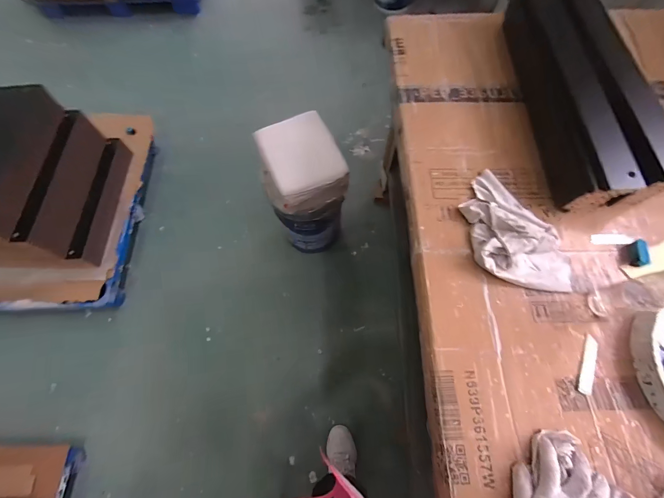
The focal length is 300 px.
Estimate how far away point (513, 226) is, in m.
0.572
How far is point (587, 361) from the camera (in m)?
0.518
